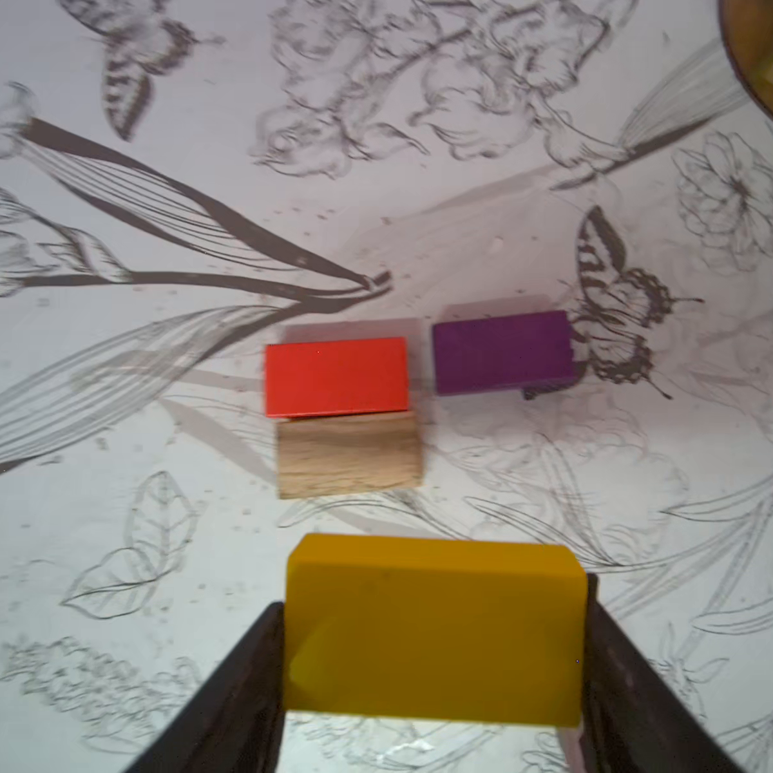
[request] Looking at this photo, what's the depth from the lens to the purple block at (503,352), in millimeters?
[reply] 185 mm
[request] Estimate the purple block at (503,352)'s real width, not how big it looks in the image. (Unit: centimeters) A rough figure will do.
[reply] 3 cm
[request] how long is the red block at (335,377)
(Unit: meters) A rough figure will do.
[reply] 0.06 m
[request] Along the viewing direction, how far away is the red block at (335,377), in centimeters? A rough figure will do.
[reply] 18 cm
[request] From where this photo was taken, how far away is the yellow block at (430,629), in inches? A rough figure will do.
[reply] 3 in
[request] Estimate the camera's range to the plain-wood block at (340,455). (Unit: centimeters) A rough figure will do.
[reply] 18 cm
